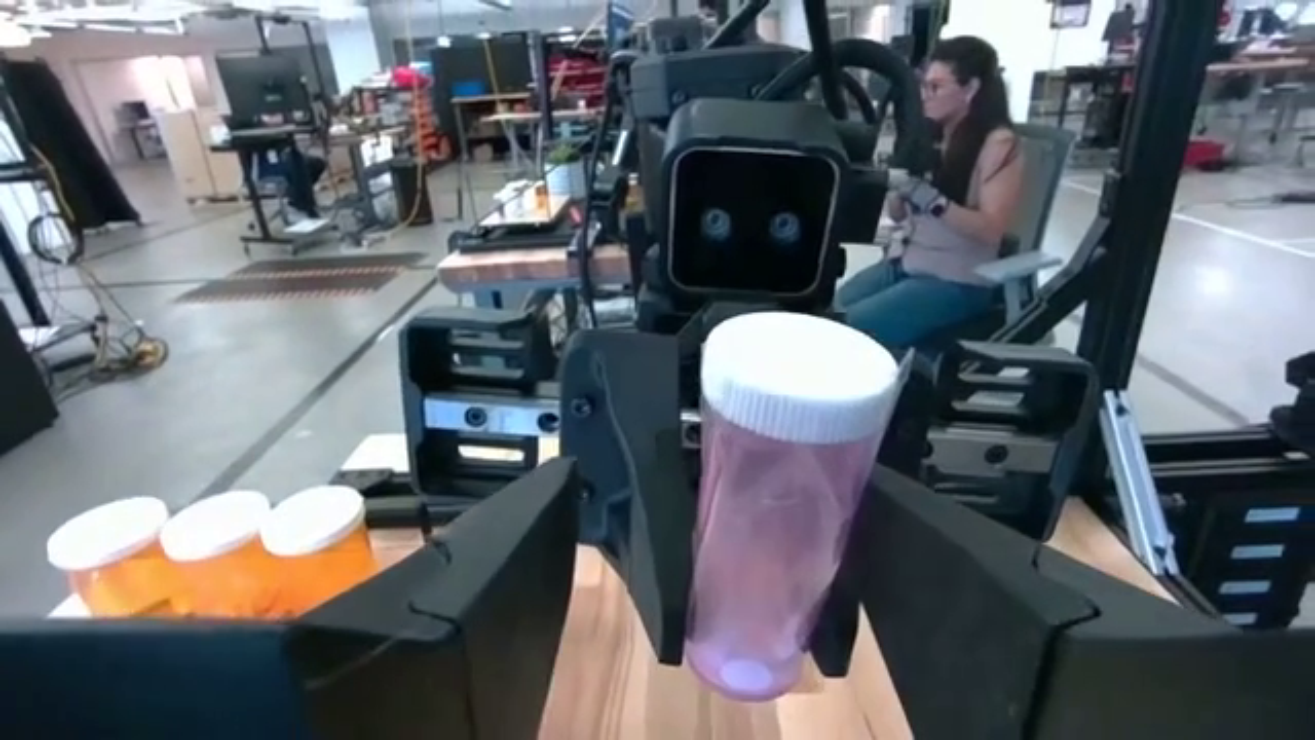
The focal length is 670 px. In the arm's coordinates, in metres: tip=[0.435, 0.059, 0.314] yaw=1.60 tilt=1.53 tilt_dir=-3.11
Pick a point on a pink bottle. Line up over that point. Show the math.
Pink bottle: at (802, 379)
Spot straight below the gripper: (723, 491)
Error right in the picture ≈ 0.009 m
Error up in the picture ≈ -0.018 m (as if seen from straight overhead; perspective puts the point's pixel above the landing spot)
Picture right, in the arm's axes = (cos(yaw), sin(yaw)) = (cos(1.60), sin(1.60)) = (-0.029, 1.000)
Picture up, in the arm's axes = (-sin(yaw), cos(yaw)) = (-1.000, -0.029)
Move = error right * picture right + error up * picture up = 0.009 * (-0.029, 1.000) + (-0.018) * (-1.000, -0.029) = (0.018, 0.010) m
Target = tip + move = (0.435, 0.059) + (0.018, 0.010) = (0.453, 0.069) m
Distance to move = sqrt(0.018^2 + 0.010^2) = 0.021 m
Lined up to begin with (within 0.02 m)? 0.021 >= 0.02, so no
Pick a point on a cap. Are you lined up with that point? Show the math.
Cap: at (212, 527)
Spot straight below the gripper: (723, 491)
Error right in the picture ≈ -0.232 m
Error up in the picture ≈ 0.166 m (as if seen from straight overhead; perspective puts the point's pixel below the landing spot)
Picture right, in the arm's axes = (cos(yaw), sin(yaw)) = (cos(1.60), sin(1.60)) = (-0.029, 1.000)
Picture up, in the arm's axes = (-sin(yaw), cos(yaw)) = (-1.000, -0.029)
Move = error right * picture right + error up * picture up = -0.232 * (-0.029, 1.000) + 0.166 * (-1.000, -0.029) = (-0.159, -0.237) m
Target = tip + move = (0.435, 0.059) + (-0.159, -0.237) = (0.276, -0.178) m
Distance to move = sqrt((-0.159)^2 + (-0.237)^2) = 0.285 m
Lined up (within 0.02 m)? 0.285 >= 0.02, so no
